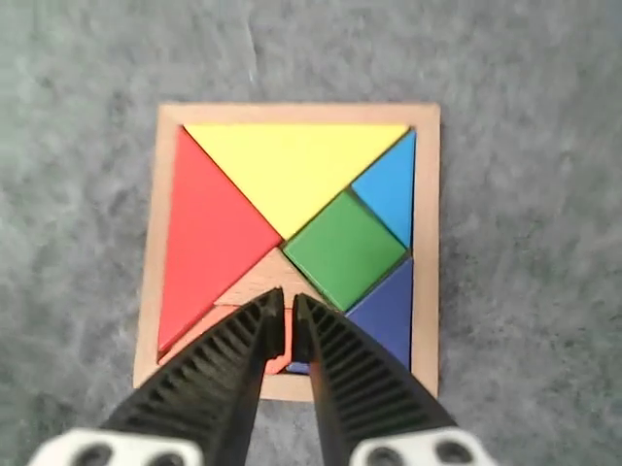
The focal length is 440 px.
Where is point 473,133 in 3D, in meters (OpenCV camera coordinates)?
(0.069, -0.039, 0.183)

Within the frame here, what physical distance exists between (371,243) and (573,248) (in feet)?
0.254

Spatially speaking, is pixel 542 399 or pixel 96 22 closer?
pixel 542 399

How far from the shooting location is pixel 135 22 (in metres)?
0.216

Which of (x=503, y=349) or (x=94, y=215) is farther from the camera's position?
(x=94, y=215)

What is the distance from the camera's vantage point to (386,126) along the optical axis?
184mm

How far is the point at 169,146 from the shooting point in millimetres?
204

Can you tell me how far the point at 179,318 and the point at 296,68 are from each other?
4.83 inches

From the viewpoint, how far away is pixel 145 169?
20.7 cm

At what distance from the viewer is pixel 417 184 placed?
0.181m

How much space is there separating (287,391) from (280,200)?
0.079 m

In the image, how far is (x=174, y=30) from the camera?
212mm

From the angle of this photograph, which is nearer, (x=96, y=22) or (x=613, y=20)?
(x=613, y=20)

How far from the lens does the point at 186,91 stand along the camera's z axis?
0.681 ft

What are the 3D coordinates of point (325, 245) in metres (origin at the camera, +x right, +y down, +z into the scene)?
(0.008, 0.007, 0.184)

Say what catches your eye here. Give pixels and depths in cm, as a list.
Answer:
- dark-blue triangle (389, 310): 17.9 cm
- square tray (293, 113): 19.4 cm
- large yellow triangle (293, 165): 19.0 cm
- large red triangle (210, 244): 19.3 cm
- small light-blue triangle (389, 189): 18.4 cm
- green square (343, 249): 18.2 cm

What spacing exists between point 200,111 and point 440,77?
0.351 feet

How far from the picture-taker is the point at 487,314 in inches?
6.90
